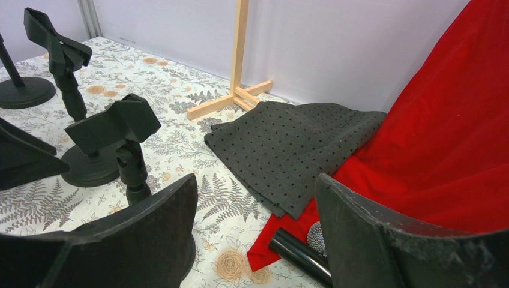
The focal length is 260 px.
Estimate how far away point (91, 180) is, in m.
0.419
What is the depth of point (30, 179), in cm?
30.2
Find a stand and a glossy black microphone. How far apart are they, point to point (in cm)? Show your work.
Stand: pixel (27, 91), depth ≈ 55.7 cm
Glossy black microphone: pixel (294, 251), depth ≈ 35.3 cm
Offset across the image ≈ 60.9 cm
Depth offset = 55.7 - 35.3 = 20.4 cm
Distance = sqrt(offset across the image^2 + depth offset^2) = sqrt(60.9^2 + 20.4^2) = 64.2 cm
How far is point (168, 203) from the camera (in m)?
0.101
